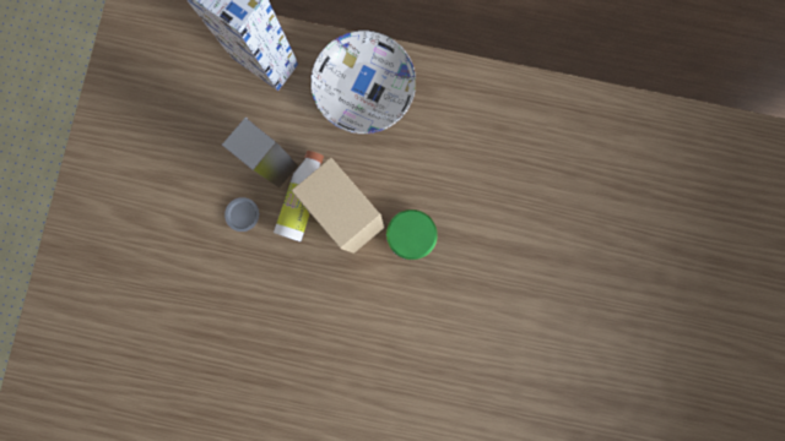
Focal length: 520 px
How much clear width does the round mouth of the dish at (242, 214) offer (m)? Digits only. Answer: 0.049
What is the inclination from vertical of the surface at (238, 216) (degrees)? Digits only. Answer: 89
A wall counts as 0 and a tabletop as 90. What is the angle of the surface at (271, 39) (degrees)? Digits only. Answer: 0
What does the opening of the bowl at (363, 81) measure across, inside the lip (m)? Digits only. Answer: 0.174
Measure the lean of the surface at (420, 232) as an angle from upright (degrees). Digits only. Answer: 90
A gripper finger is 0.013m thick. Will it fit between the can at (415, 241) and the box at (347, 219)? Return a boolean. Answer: False
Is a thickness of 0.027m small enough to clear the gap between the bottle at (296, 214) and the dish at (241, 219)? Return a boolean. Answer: True
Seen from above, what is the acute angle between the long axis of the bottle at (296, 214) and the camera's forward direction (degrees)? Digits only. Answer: 19
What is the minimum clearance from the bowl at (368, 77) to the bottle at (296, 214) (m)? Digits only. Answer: 0.055
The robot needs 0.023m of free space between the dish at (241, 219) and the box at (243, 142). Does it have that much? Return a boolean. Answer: True
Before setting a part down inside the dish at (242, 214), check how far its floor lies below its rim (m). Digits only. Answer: 0.007
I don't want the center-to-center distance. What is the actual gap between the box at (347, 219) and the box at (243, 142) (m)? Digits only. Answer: 0.074
